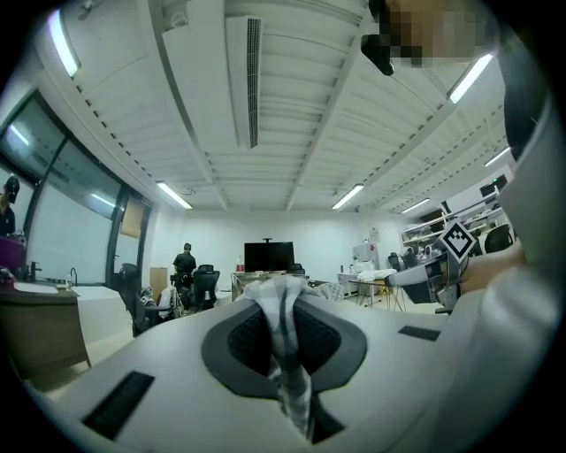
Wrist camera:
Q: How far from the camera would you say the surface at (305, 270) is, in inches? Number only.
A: 147.3
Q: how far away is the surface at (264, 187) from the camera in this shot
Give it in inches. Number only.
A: 124.3
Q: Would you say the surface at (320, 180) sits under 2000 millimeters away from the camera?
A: No.
